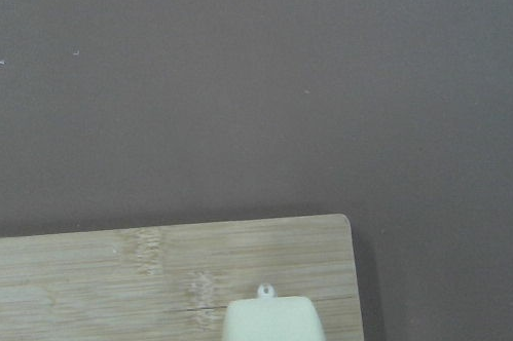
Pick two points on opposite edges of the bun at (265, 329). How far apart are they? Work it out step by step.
Actual size ≈ 3.2 cm
Opposite edges: (223, 329), (322, 329)
Apparent size = 322 − 223 = 99 px
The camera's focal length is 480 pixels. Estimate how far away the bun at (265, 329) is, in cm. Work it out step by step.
Depth = focal length × actual size / apparent size = 480 × 3.2 / 99 = 15.5 cm
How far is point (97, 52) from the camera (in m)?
0.238
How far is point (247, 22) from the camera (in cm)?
24.4
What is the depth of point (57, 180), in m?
0.222
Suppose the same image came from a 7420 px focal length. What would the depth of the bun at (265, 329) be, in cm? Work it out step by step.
Depth = focal length × actual size / apparent size = 7420 × 3.2 / 99 = 239.8 cm
